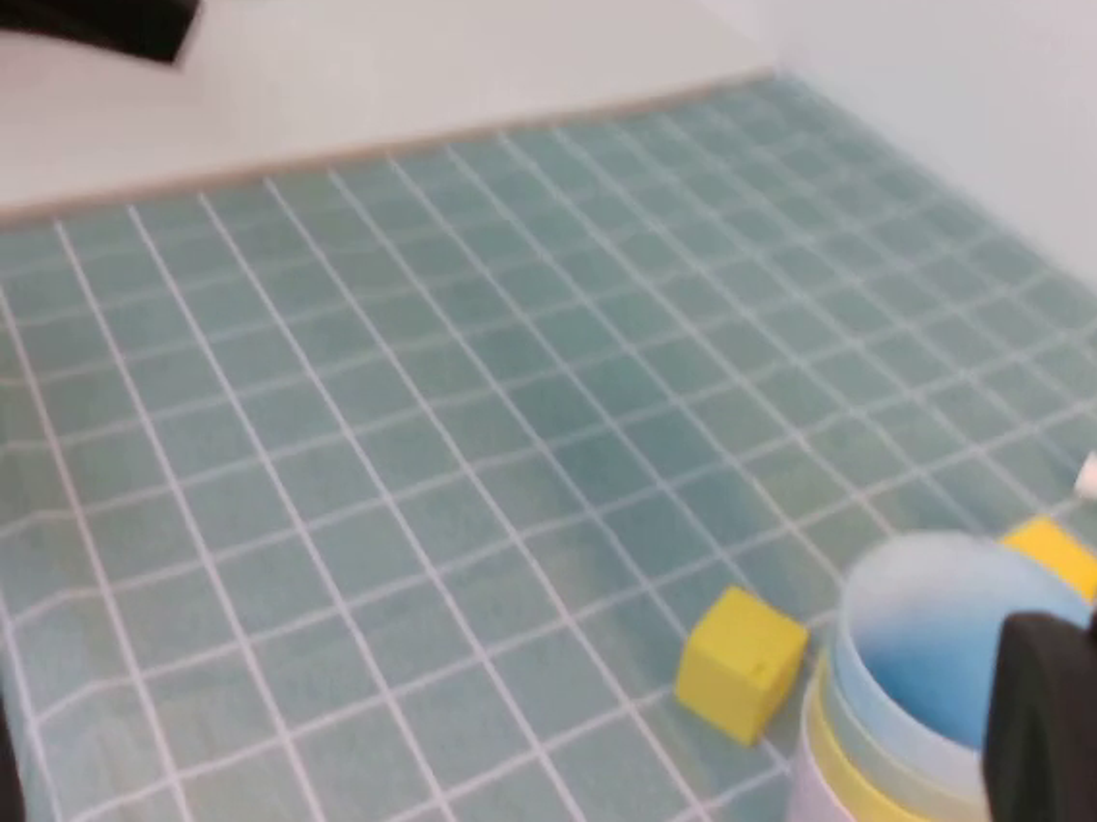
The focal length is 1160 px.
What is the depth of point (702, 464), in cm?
52.6
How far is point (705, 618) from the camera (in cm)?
42.3
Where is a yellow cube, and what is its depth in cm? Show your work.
Pixel: (744, 649)
Endpoints: (703, 718), (774, 610)
Size in pixels = √((774 − 703)² + (718 − 610)²) = 129 px
Physical size ≈ 4.7 cm
Depth = focal length × physical size ÷ size in pixels = 1160 × 4.7 ÷ 129 = 42.3 cm
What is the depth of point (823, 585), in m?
0.481
